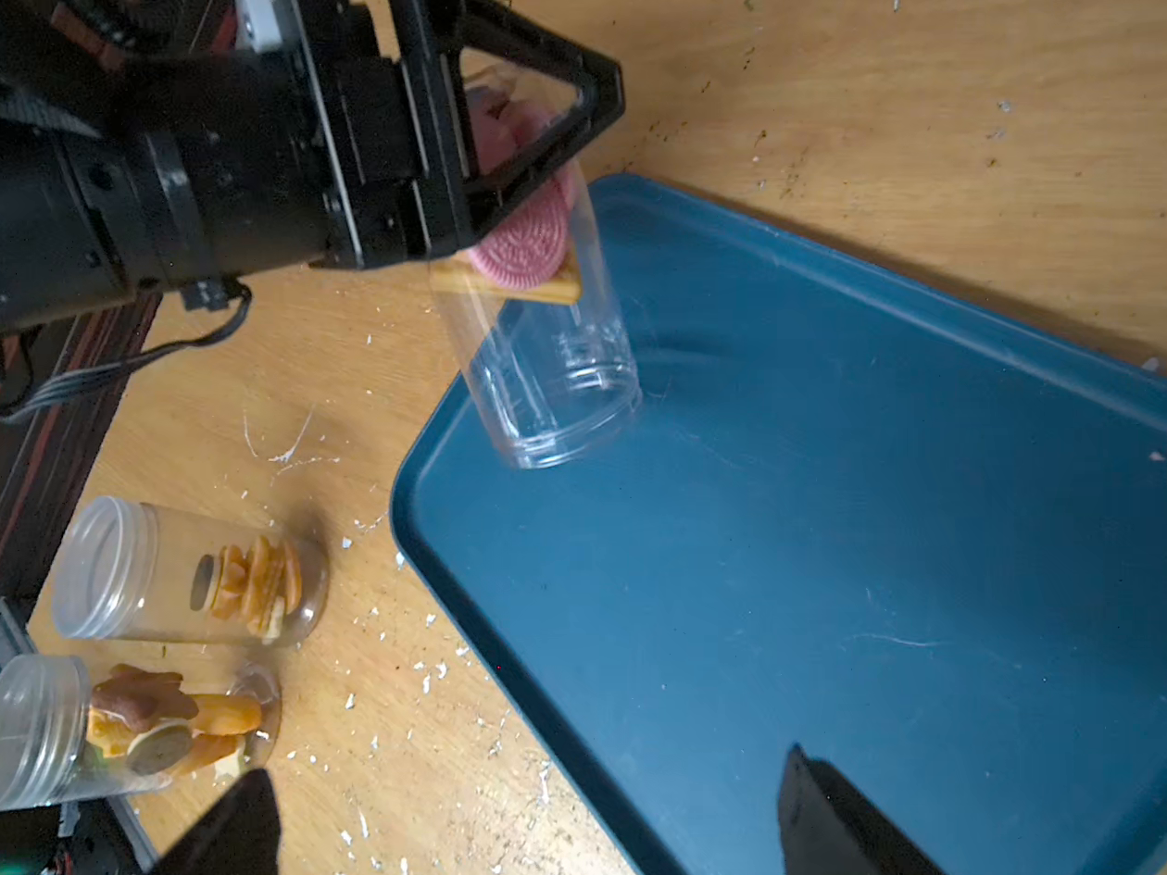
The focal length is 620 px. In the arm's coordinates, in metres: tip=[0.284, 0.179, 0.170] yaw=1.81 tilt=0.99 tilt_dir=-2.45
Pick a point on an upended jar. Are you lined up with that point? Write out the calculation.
Upended jar: at (168, 575)
Going straight down, the gripper lands at: (775, 755)
Gap right in the picture ≈ -0.258 m
Gap up in the picture ≈ 0.071 m
Picture right, in the arm's axes = (cos(yaw), sin(yaw)) = (cos(1.81), sin(1.81)) = (-0.237, 0.972)
Picture up, in the arm's axes = (-sin(yaw), cos(yaw)) = (-0.972, -0.237)
Move = gap right * picture right + gap up * picture up = -0.258 * (-0.237, 0.972) + 0.071 * (-0.972, -0.237) = (-0.008, -0.268) m
Target = tip + move = (0.284, 0.179) + (-0.008, -0.268) = (0.276, -0.089) m
Distance to move = sqrt((-0.008)^2 + (-0.268)^2) = 0.268 m
Lined up (within 0.02 m)? 0.268 >= 0.02, so no
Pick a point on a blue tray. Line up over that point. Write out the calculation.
Blue tray: at (927, 548)
Going straight down, the gripper lands at: (775, 755)
Gap right in the picture ≈ 0.058 m
Gap up in the picture ≈ 0.061 m
Picture right, in the arm's axes = (cos(yaw), sin(yaw)) = (cos(1.81), sin(1.81)) = (-0.237, 0.972)
Picture up, in the arm's axes = (-sin(yaw), cos(yaw)) = (-0.972, -0.237)
Move = gap right * picture right + gap up * picture up = 0.058 * (-0.237, 0.972) + 0.061 * (-0.972, -0.237) = (-0.073, 0.042) m
Target = tip + move = (0.284, 0.179) + (-0.073, 0.042) = (0.211, 0.221) m
Distance to move = sqrt((-0.073)^2 + 0.042^2) = 0.084 m
Lined up already (within 0.02 m)? 0.084 >= 0.02, so no
